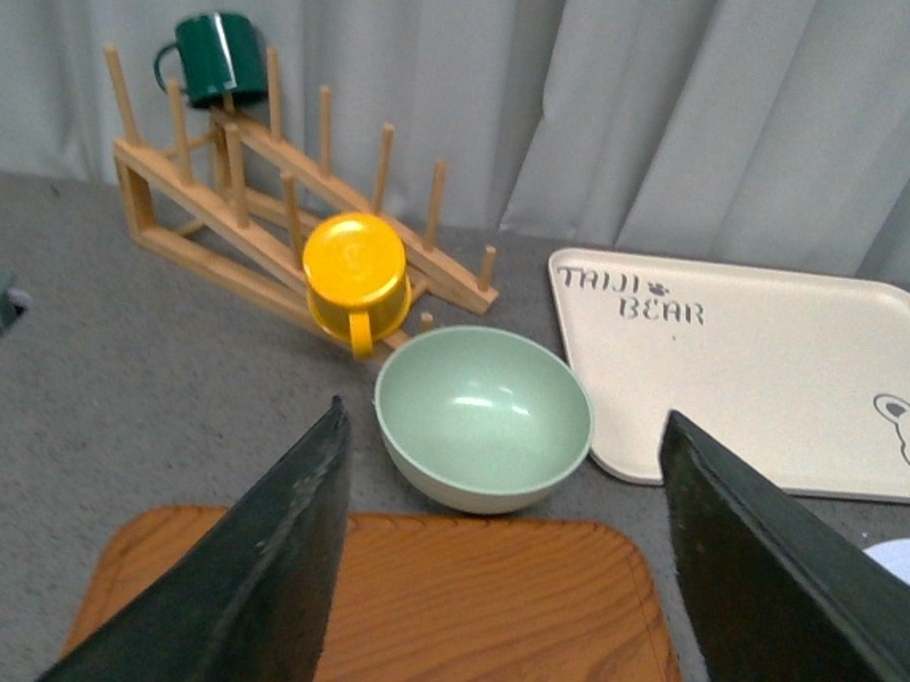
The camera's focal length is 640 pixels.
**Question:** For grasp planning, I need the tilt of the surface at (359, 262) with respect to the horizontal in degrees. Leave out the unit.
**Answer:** 38

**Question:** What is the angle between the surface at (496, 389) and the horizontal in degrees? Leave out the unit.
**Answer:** 52

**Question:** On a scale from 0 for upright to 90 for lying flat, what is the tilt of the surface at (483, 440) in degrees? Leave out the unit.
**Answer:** 84

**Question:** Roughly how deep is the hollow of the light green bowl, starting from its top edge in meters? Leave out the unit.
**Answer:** 0.05

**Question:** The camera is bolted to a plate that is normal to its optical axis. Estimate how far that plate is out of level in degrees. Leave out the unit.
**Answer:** 51

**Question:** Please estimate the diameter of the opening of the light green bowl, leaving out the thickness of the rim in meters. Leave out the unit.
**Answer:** 0.13

